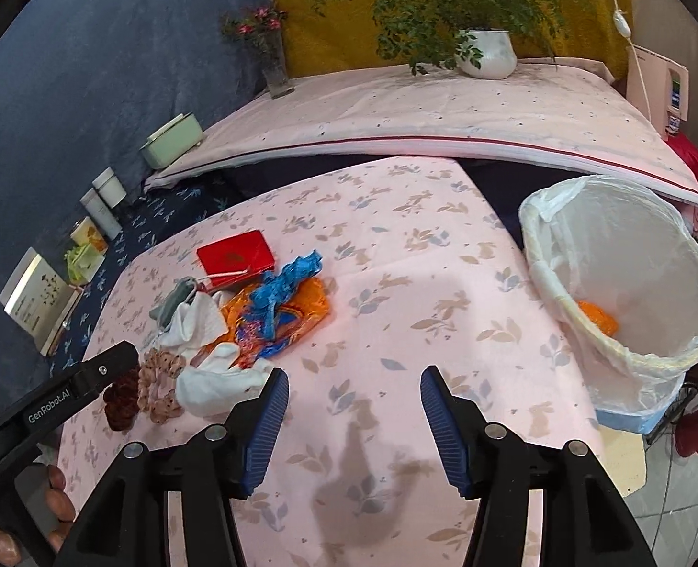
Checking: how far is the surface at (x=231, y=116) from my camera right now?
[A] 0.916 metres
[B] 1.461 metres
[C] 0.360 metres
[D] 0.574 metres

[A] 0.916 metres

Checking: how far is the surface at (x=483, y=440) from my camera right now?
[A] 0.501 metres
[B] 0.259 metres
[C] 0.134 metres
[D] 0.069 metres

[D] 0.069 metres

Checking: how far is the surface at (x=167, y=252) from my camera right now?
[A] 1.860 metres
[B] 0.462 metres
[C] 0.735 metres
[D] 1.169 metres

[B] 0.462 metres

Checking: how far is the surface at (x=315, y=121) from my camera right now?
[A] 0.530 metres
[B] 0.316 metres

[A] 0.530 metres

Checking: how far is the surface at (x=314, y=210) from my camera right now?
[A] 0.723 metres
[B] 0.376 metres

[B] 0.376 metres

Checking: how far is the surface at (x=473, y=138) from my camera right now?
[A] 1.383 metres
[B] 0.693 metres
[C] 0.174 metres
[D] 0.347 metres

[D] 0.347 metres

